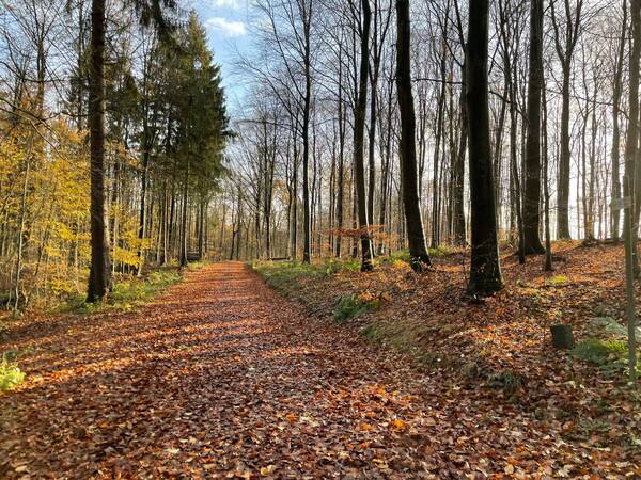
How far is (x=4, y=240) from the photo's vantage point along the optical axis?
13.5m

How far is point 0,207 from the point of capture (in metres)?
11.1

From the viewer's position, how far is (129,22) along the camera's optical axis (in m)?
10.0

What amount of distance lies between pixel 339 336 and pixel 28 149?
986 cm

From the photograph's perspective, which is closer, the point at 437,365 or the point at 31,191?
the point at 437,365

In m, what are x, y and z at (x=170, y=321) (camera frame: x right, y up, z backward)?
(-3.76, -2.05, -9.64)

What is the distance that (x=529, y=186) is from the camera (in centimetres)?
1237

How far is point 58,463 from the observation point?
357 cm

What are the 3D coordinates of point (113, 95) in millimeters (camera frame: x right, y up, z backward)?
(-5705, 3995, -10633)

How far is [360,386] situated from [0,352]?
6561 millimetres

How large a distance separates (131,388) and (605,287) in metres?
8.58

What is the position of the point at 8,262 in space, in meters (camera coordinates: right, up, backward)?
(-10.02, -0.74, -12.36)

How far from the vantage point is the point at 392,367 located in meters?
6.23

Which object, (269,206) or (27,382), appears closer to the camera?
(27,382)

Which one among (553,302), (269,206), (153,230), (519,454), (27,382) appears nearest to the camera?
(519,454)

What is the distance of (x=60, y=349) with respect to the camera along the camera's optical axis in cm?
701

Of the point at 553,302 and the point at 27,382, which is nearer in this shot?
the point at 27,382

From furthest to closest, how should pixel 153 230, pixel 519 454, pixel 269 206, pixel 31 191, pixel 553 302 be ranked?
pixel 269 206, pixel 153 230, pixel 31 191, pixel 553 302, pixel 519 454

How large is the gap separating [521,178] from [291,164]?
22.0 metres

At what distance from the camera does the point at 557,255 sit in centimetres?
1191

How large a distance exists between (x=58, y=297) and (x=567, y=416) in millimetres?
14363

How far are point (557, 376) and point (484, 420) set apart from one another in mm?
1251

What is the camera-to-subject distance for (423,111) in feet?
80.3
